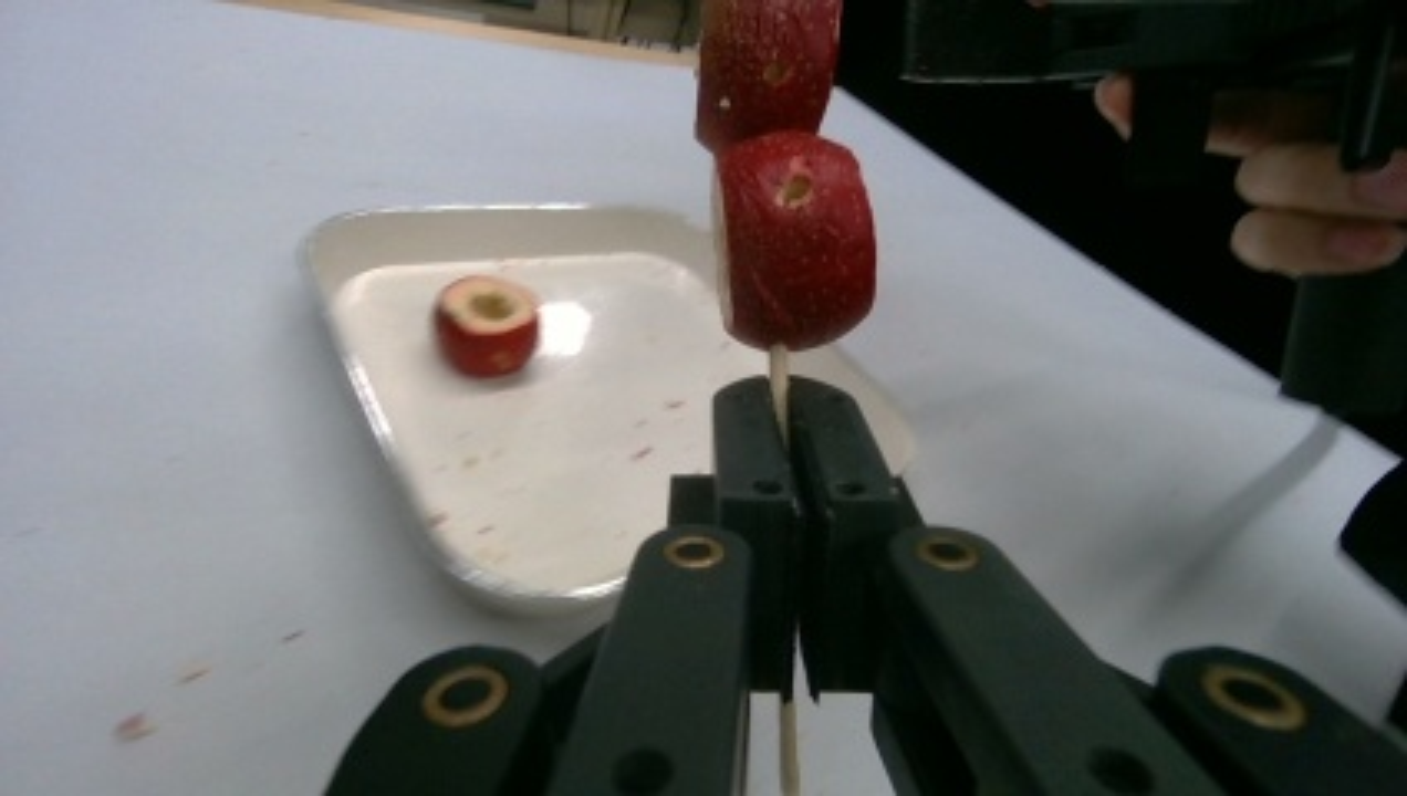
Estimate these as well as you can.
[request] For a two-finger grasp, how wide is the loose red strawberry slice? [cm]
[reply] 3 cm
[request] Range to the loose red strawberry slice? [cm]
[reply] 19 cm
